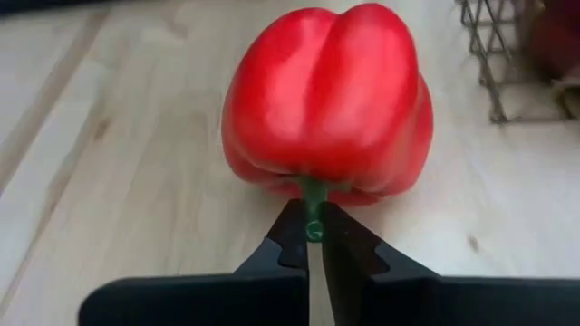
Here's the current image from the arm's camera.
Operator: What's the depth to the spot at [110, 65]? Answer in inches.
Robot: It's about 9.4 in away.
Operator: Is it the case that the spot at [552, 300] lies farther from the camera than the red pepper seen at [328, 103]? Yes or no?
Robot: No.
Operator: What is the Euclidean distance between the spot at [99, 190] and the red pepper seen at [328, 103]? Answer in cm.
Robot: I get 15.7 cm.
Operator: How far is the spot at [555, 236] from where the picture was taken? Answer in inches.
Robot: Estimated at 4.7 in.
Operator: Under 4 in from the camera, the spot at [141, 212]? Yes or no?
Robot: No.
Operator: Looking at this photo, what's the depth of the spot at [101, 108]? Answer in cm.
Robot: Its depth is about 21.3 cm.
